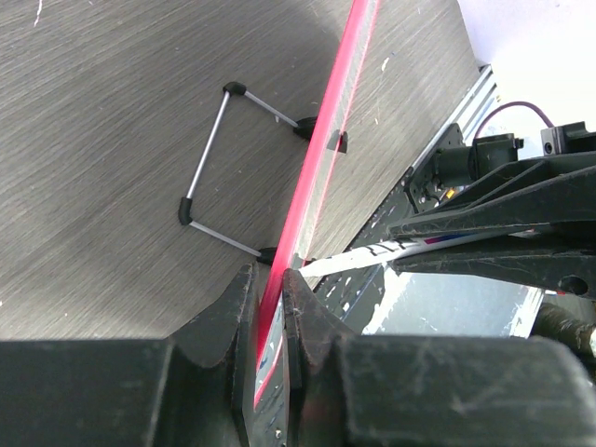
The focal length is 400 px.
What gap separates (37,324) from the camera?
0.293 m

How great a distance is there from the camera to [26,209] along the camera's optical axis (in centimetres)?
28.8

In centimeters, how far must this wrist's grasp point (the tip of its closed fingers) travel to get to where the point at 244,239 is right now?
28.0

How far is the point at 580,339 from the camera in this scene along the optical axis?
2.935m

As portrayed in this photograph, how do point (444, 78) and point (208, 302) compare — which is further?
point (444, 78)

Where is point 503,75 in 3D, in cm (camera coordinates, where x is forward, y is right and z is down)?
(84.2, 41.7, -30.1)

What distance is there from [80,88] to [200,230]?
160mm

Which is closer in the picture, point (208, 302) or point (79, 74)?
point (79, 74)

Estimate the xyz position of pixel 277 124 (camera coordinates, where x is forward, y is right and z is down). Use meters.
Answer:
(0.455, -0.024, -0.112)

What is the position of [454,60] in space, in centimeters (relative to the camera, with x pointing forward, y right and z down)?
(74.1, 28.1, -29.3)

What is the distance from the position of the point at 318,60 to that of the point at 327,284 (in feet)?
0.915

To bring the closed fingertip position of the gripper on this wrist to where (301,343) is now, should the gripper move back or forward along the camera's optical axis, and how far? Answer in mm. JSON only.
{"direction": "back", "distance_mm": 70}

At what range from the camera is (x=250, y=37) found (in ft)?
1.408

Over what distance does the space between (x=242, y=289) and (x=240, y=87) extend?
34.5cm

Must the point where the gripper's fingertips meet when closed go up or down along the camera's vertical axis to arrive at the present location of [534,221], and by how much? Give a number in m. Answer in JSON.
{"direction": "up", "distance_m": 0.020}

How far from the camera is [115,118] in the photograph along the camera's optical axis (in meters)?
0.334

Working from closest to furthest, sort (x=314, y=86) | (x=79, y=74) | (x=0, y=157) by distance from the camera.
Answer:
(x=0, y=157), (x=79, y=74), (x=314, y=86)

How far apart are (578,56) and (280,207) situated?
2.149 feet

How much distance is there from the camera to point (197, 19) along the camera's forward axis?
388mm

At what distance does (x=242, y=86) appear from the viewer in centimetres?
41.8

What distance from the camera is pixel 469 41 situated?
782 millimetres

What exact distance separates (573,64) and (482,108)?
0.522 ft

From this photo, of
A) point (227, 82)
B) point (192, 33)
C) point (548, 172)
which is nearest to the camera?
point (548, 172)

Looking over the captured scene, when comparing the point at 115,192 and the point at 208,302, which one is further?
the point at 208,302

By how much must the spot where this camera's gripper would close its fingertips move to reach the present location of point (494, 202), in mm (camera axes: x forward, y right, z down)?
(31, 97, -28)

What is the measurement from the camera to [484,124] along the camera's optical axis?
813mm

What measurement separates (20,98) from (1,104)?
0.014m
